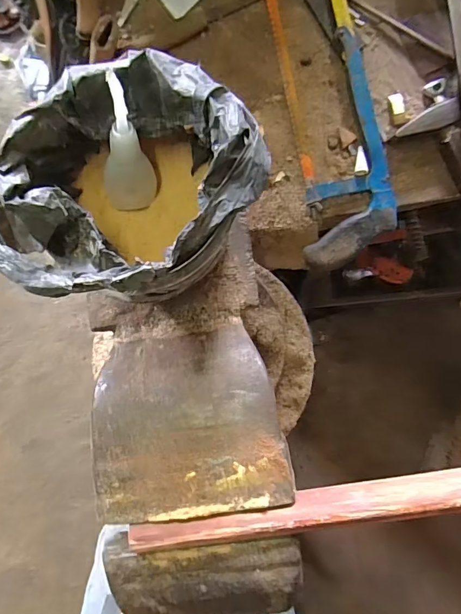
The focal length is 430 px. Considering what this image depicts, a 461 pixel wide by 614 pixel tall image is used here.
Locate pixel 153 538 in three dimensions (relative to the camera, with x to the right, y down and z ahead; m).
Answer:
(-0.055, 0.165, 0.291)

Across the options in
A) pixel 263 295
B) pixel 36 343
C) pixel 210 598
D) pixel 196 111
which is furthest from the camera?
pixel 36 343

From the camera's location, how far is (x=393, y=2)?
532 millimetres

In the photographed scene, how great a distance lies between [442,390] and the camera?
4.091ft

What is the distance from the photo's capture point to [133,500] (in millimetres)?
299

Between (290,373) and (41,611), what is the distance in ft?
4.285

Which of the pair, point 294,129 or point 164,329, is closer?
point 164,329

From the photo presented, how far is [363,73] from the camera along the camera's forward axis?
1.727 feet

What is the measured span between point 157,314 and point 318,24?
1.367ft

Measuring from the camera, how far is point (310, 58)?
1.756 feet

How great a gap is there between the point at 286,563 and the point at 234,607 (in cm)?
5.8

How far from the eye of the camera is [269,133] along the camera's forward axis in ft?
1.747

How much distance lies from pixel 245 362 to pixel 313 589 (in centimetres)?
140.0

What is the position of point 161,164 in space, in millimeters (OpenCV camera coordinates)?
(-50, -99, 302)

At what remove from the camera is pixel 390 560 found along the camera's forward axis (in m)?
1.297

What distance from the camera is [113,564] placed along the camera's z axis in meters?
0.298

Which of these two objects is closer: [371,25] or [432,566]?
[371,25]

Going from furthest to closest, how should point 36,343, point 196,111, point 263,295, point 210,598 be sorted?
point 36,343, point 263,295, point 210,598, point 196,111

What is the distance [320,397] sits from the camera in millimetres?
1347

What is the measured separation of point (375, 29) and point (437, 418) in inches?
40.70

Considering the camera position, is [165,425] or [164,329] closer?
[165,425]

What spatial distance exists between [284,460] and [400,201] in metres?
0.382

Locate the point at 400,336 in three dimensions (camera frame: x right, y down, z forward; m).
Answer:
(0.495, 0.093, 1.286)
